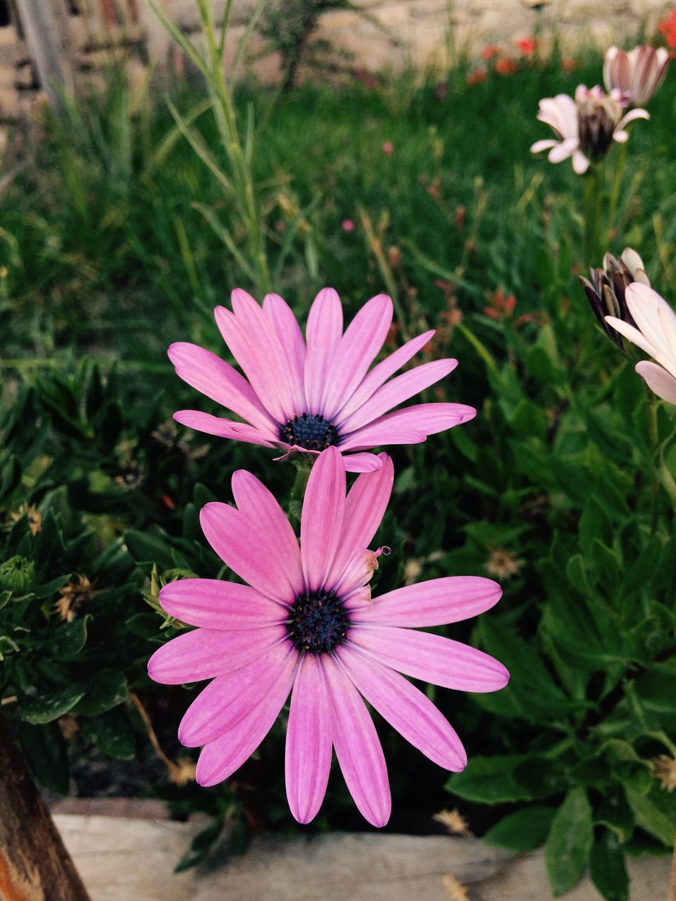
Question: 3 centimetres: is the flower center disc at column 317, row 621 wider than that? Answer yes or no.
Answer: No.

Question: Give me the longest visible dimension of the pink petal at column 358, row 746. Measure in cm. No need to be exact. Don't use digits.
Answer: Three centimetres.

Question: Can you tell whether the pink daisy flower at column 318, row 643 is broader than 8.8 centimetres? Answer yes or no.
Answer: No.

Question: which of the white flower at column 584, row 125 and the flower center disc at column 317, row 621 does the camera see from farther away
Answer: The white flower.

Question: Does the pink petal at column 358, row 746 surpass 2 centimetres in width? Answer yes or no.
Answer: No.

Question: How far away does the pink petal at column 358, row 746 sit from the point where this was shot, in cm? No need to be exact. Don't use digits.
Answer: Twenty-two centimetres.

